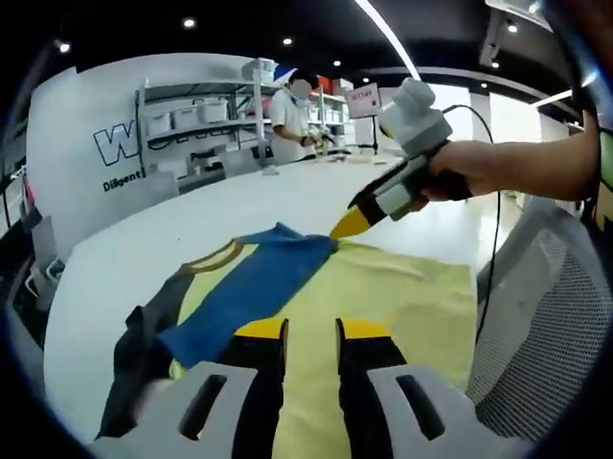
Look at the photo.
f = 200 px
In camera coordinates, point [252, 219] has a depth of 51 cm.
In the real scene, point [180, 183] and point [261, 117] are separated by 137 cm, point to point.
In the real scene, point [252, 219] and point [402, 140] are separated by 42 cm, point to point.
